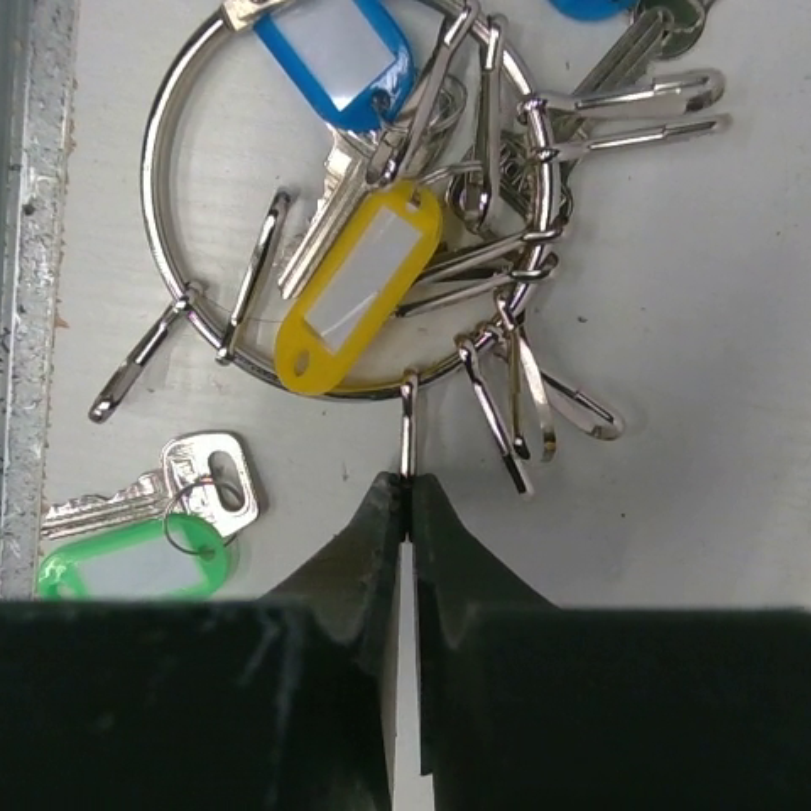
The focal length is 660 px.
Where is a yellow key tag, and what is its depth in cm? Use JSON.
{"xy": [384, 249], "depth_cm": 12.5}
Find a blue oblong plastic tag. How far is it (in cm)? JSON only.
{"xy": [342, 49], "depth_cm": 12.8}
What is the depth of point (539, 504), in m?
0.15
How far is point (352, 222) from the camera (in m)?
0.13
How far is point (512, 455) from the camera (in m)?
0.15
